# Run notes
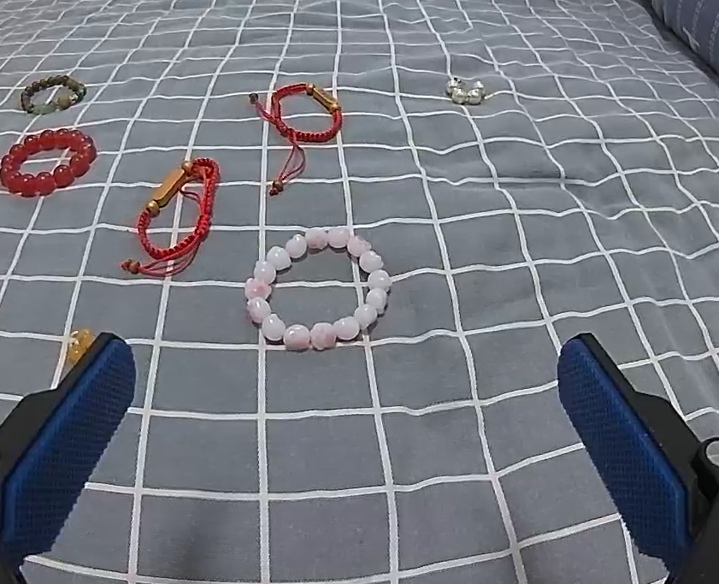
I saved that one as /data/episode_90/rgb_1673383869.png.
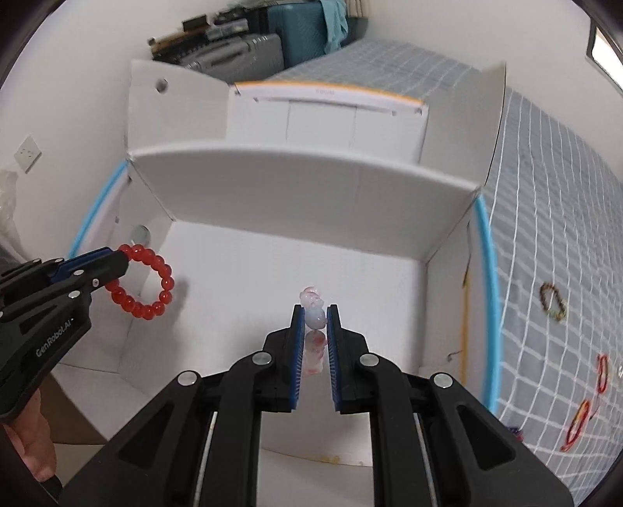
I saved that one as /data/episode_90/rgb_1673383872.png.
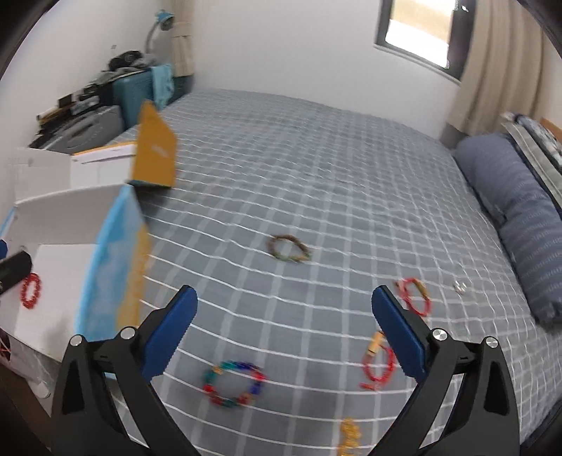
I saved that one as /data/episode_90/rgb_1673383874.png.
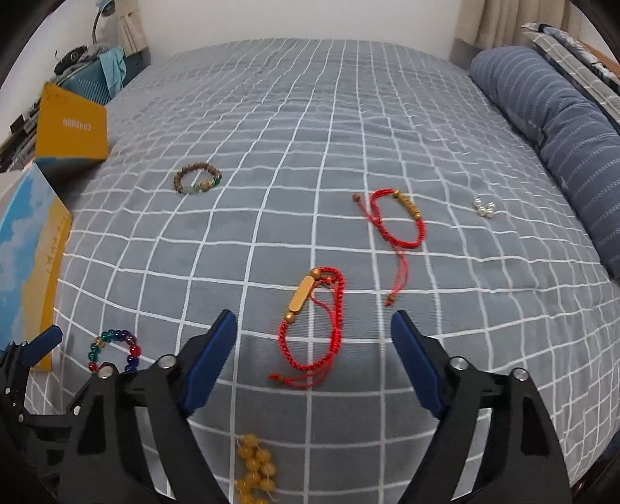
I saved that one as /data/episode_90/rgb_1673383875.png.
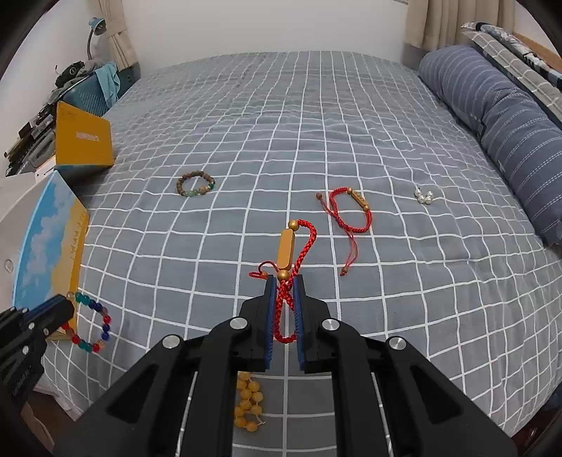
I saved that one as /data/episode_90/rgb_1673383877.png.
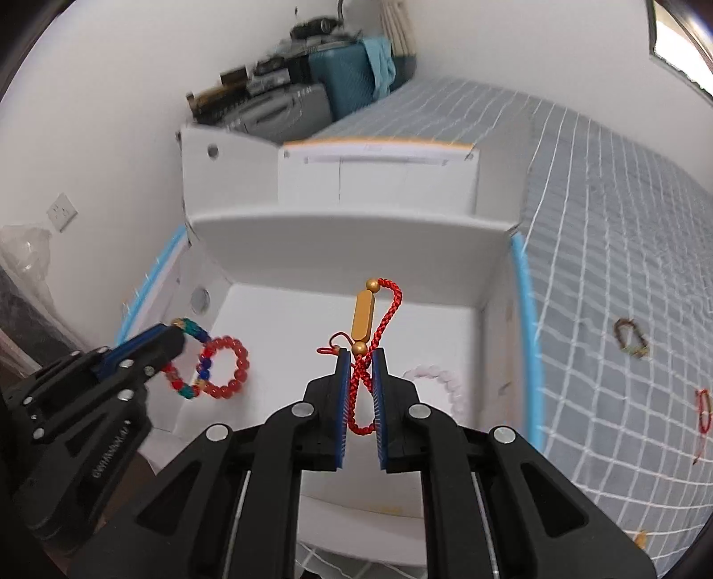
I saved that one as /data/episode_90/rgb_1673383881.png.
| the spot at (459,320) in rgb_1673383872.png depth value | 14.5 centimetres |
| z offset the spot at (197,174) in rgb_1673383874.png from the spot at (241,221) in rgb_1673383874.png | 10.4 centimetres |
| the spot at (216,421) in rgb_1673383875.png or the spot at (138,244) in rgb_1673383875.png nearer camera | the spot at (216,421) in rgb_1673383875.png |
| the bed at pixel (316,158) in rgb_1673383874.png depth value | 60.9 centimetres |
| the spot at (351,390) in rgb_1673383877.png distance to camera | 4.3 centimetres |
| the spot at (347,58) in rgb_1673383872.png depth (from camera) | 64.1 centimetres |
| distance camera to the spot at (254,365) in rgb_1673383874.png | 20.8 centimetres |
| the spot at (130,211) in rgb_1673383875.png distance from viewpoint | 21.6 centimetres |
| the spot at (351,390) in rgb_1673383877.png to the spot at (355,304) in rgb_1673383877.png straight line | 15.9 centimetres |
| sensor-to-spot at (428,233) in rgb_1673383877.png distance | 23.5 centimetres |
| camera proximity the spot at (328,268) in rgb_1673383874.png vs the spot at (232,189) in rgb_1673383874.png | the spot at (328,268) in rgb_1673383874.png |
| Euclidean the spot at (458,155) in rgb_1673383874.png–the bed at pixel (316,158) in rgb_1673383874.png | 74.6 centimetres |
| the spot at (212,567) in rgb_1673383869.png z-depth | 17.3 centimetres |
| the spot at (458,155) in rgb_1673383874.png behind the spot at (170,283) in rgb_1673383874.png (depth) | 47.7 centimetres |
